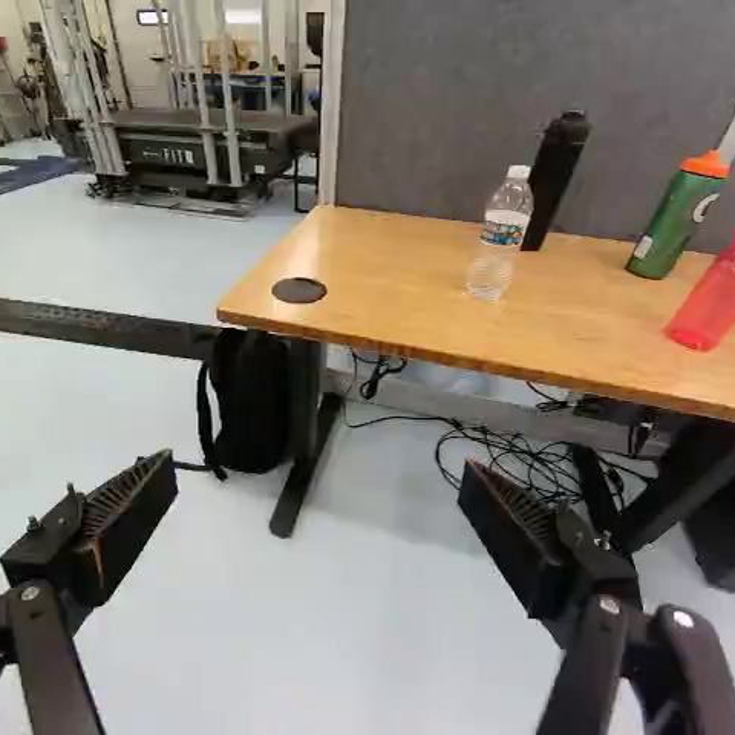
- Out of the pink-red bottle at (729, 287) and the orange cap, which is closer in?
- The pink-red bottle is in front.
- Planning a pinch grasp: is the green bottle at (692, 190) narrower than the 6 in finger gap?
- Yes
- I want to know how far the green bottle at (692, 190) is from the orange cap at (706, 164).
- Just about 1.6 in.
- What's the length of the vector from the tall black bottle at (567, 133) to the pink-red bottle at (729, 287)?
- Approximately 14.9 in.
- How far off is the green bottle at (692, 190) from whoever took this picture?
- About 23.6 in.
